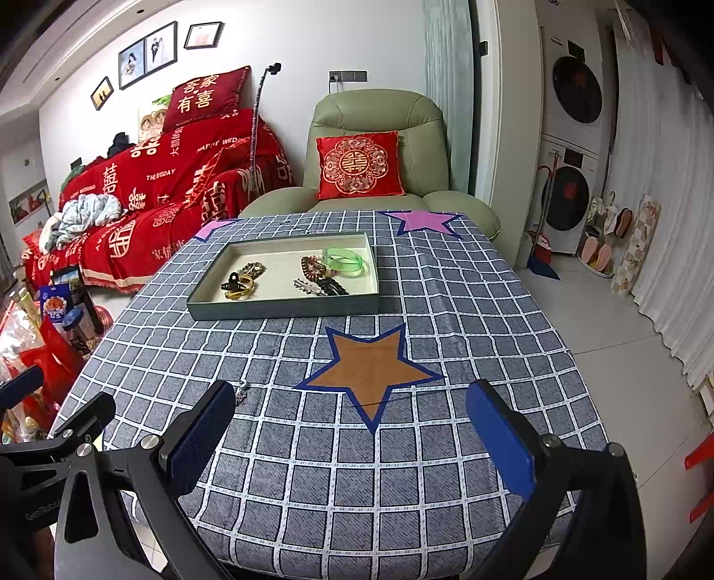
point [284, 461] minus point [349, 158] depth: -946 millimeters
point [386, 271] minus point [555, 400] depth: 228 millimeters
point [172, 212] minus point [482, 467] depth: 983 millimeters
